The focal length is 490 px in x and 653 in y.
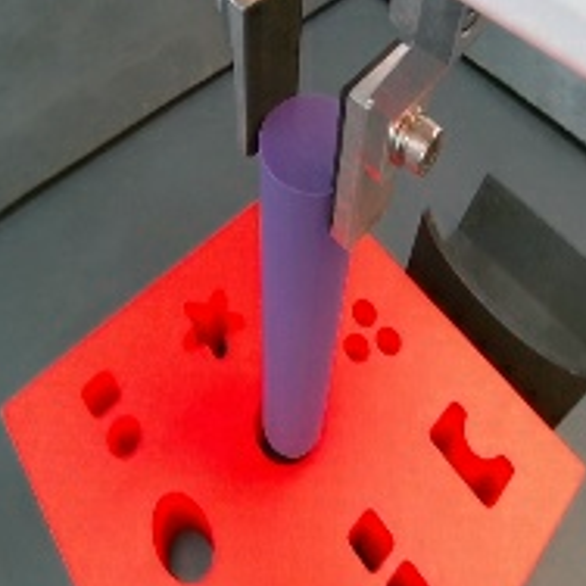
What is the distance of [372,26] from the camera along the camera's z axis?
0.520 m

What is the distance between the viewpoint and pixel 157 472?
0.826 feet

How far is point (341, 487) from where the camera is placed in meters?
0.254

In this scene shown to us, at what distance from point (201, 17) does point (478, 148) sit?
0.272 metres

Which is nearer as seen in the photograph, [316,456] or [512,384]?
[316,456]

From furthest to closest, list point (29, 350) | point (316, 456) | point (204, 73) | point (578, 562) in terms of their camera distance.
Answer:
point (204, 73) > point (29, 350) > point (578, 562) > point (316, 456)

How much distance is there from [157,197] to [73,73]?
0.105 m

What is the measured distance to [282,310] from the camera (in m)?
0.179

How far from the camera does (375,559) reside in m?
0.271

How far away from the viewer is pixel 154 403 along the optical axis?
10.54 inches

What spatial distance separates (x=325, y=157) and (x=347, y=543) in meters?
0.157

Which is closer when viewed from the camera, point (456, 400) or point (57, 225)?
point (456, 400)

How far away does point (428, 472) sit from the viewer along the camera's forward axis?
0.261 m

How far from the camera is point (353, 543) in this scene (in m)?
0.284

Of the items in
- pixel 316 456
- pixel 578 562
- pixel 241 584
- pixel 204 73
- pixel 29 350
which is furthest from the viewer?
pixel 204 73

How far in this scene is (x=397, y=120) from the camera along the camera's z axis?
11.4 centimetres

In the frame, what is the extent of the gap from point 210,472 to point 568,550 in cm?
21.3

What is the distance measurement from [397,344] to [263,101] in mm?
179

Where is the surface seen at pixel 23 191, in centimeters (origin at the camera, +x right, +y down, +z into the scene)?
(-21.6, -6.1, 38.0)

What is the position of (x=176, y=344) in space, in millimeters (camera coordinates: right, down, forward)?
(-68, 22, 285)

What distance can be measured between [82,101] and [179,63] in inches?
3.61

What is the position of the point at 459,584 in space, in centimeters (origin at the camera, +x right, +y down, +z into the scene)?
(7.9, 10.4, 23.8)

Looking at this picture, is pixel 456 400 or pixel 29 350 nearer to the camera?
pixel 456 400
